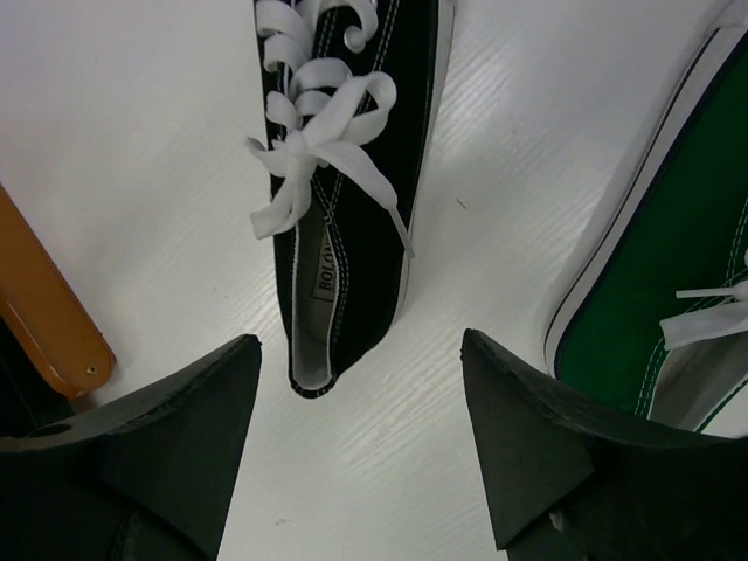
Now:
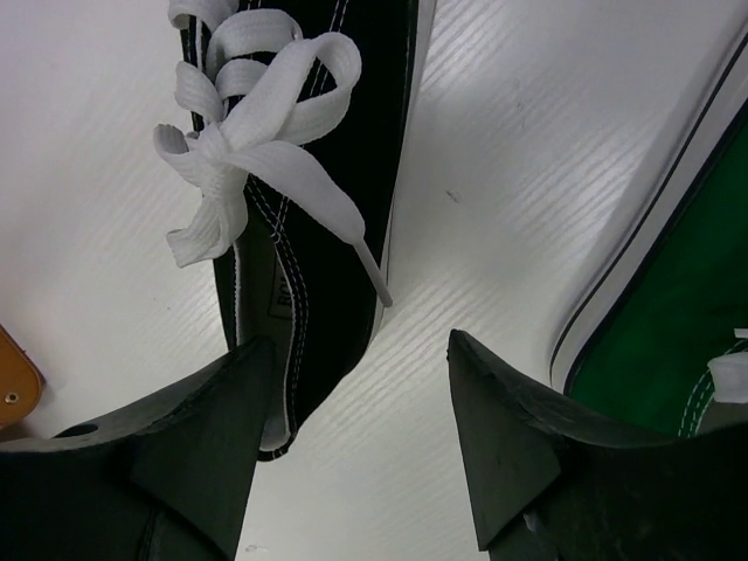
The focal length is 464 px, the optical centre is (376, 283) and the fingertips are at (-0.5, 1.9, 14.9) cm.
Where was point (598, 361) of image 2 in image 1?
[581, 332]
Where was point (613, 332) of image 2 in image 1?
[591, 307]
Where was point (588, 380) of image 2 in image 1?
[573, 348]
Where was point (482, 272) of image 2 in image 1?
[486, 267]
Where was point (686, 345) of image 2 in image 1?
[646, 314]
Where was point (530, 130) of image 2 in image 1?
[523, 151]
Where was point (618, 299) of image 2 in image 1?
[596, 281]
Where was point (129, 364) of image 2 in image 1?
[188, 345]
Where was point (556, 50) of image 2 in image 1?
[541, 91]
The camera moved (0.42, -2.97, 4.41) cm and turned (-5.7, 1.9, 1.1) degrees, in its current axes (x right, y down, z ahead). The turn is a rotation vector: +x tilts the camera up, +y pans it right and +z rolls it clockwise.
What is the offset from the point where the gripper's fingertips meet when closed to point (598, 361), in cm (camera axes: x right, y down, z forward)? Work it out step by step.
Match in image 1: (581, 332)
Lens distortion: small
With the camera's turn undone = (581, 332) rotated by (5.7, -1.9, -1.1) degrees = (562, 282)
Shift in y = 282 − 361 = -79 px
Pixels from centre = 282 − 283 = -1 px
Depth = (focal length × move down − pixels from centre × move ahead) / shift = (464 × (-2.97) − (-1) × 4.41) / (-79) = (-1378.08 − (-4.41)) / (-79) = -1373.67 / (-79) = 17.4 cm
Right of the camera = (x − centre x) × depth / focal length = (598 − 376) × 17.4 / 464 = 8.3 cm
Down from the camera = (y − centre y) × depth / focal length = (361 − 283) × 17.4 / 464 = 2.9 cm
Offset = (right, down, depth) − fingertips = (8.3, 2.9, 17.4) − (-0.5, 1.9, 14.9) = (8.8, 1.0, 2.5) cm
Between the fingers? no
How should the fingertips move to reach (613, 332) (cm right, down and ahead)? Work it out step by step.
Match in image 1: (591, 307)
Lens distortion: small
With the camera's turn undone = (591, 307) rotated by (5.7, -1.9, -1.1) degrees = (573, 257)
Shift in y = 257 − 332 = -75 px
Pixels from centre = 257 − 283 = -26 px
Depth = (focal length × move down − pixels from centre × move ahead) / shift = (464 × (-2.97) − (-26) × 4.41) / (-75) = (-1378.08 − (-114.66)) / (-75) = -1263.42 / (-75) = 16.8 cm
Right of the camera = (x − centre x) × depth / focal length = (613 − 376) × 16.8 / 464 = 8.6 cm
Down from the camera = (y − centre y) × depth / focal length = (332 − 283) × 16.8 / 464 = 1.8 cm
Offset = (right, down, depth) − fingertips = (8.6, 1.8, 16.8) − (-0.5, 1.9, 14.9) = (9.1, -0.1, 1.9) cm
Between the fingers? no
